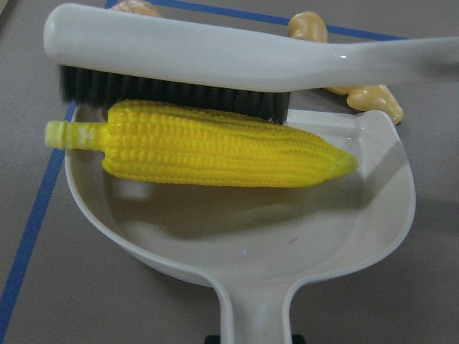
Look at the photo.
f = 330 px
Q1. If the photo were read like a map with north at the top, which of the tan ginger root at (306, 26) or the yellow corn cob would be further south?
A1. the yellow corn cob

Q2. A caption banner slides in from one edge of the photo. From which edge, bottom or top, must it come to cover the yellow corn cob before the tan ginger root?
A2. bottom

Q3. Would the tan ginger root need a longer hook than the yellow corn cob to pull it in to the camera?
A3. yes

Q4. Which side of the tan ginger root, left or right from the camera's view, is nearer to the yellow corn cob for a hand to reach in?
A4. left

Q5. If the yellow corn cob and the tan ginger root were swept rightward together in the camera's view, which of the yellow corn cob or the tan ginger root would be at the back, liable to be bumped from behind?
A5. the yellow corn cob

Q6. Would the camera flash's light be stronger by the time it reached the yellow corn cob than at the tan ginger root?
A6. yes

